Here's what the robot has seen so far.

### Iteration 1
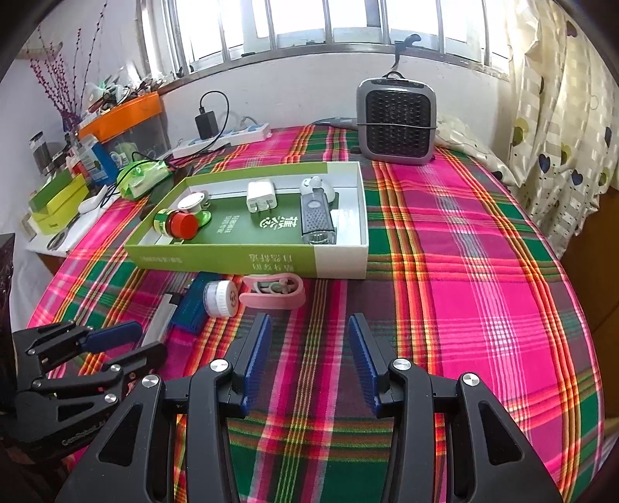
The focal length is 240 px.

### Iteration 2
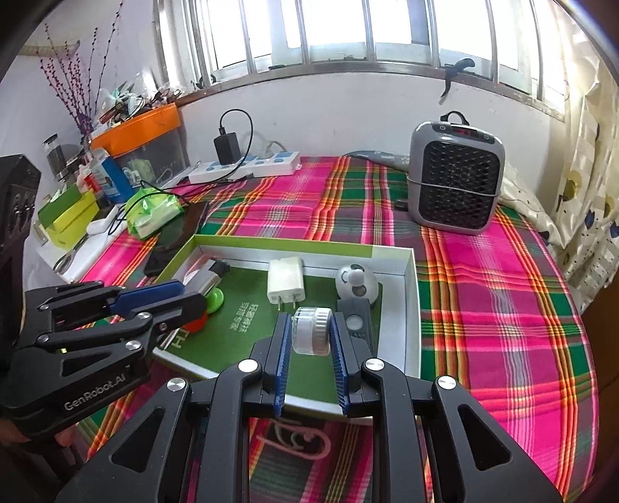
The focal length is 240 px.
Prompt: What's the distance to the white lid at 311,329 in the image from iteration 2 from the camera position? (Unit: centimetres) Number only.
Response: 11.2

